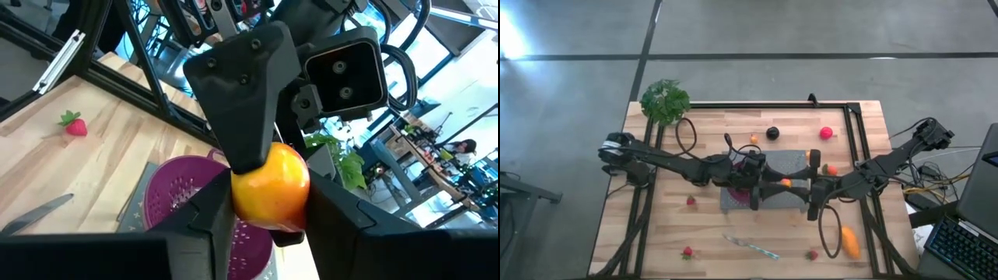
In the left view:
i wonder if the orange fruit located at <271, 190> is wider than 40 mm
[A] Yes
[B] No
[B]
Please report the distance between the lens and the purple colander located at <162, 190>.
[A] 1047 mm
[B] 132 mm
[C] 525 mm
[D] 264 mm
[D]
